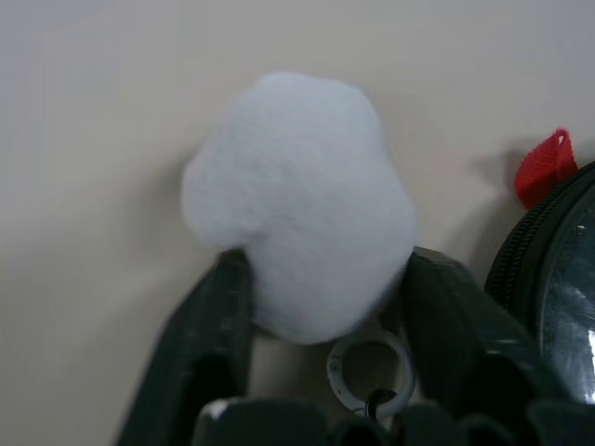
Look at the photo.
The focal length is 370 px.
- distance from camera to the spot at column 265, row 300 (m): 0.085
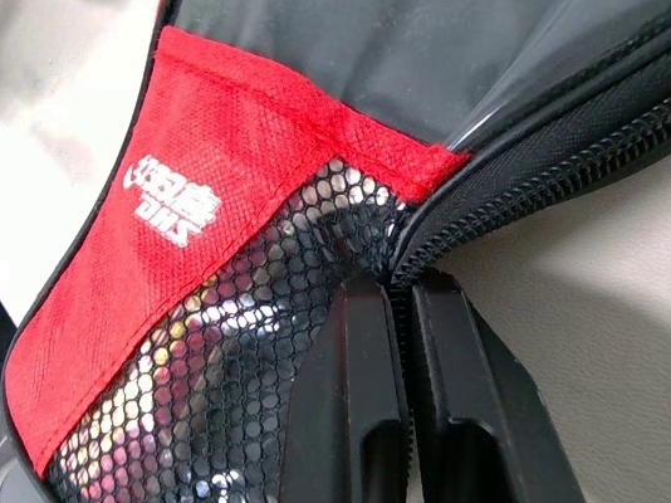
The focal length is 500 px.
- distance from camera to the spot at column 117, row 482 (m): 0.125
